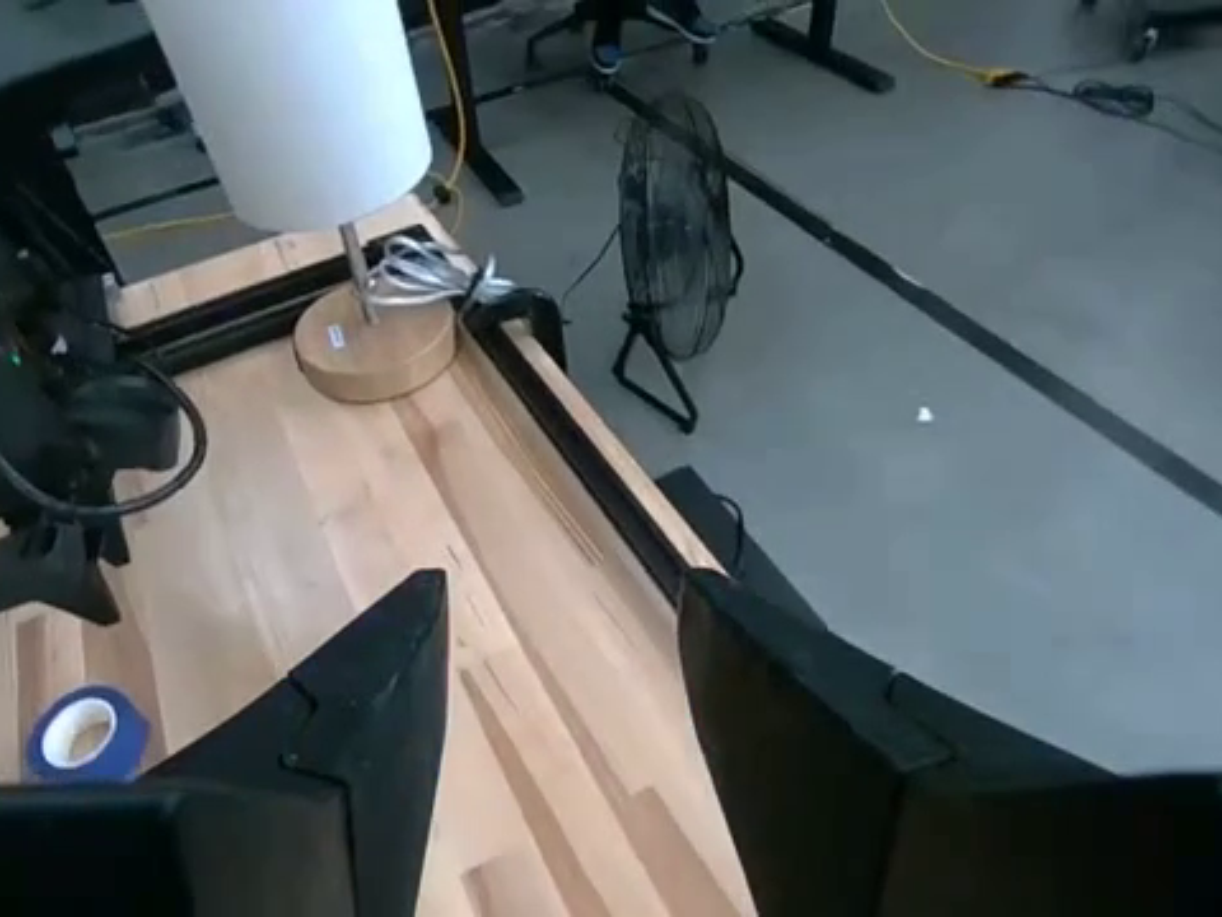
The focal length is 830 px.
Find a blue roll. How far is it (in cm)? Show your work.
Pixel: (85, 734)
Edges: (31, 735), (148, 732)
Apparent size = sqrt((148 - 31)^2 + (735 - 732)^2) = 117 px
True size: about 6.8 cm
Distance = focal length * true size / apparent size = 830 * 6.8 / 117 = 48.2 cm
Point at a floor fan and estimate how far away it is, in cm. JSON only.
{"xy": [681, 243], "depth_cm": 176.4}
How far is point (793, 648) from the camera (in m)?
0.080
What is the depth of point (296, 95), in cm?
52.2
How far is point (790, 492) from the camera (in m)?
1.642
